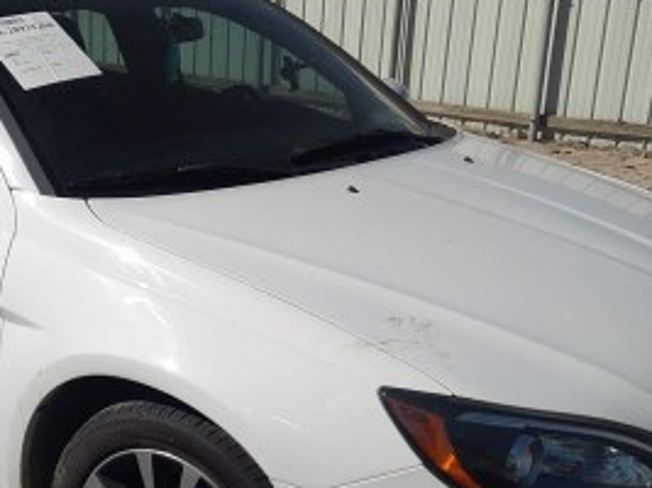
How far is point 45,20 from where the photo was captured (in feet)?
10.8

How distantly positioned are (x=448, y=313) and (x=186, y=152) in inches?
39.9

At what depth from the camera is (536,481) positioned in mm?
2218

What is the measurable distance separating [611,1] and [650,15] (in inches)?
13.9

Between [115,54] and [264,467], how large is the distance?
4.97ft

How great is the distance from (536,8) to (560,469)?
867 cm

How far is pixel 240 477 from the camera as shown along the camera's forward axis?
2.37 meters

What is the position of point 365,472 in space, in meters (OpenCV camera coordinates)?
(0.07, 0.45, 2.23)

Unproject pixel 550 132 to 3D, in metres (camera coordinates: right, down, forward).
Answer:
(2.01, -0.99, 10.59)

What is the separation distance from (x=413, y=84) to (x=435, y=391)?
927cm

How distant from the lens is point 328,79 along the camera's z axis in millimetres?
3873

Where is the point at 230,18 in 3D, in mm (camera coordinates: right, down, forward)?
(-324, -759, 3880)

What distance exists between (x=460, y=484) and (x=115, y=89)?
1.59 meters

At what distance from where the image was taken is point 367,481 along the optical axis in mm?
2238

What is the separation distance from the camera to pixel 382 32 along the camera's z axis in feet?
37.2

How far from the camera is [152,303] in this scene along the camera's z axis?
8.30 feet

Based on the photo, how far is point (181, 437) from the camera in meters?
2.45

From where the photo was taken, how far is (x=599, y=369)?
2.36 metres
